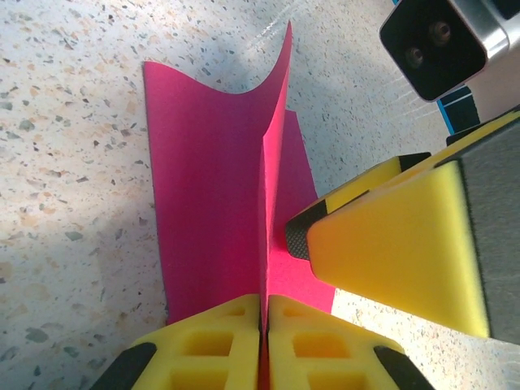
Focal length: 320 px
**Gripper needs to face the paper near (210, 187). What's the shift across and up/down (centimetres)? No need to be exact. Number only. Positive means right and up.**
[-2, 2]

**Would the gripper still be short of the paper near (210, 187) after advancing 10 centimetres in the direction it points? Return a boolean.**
False

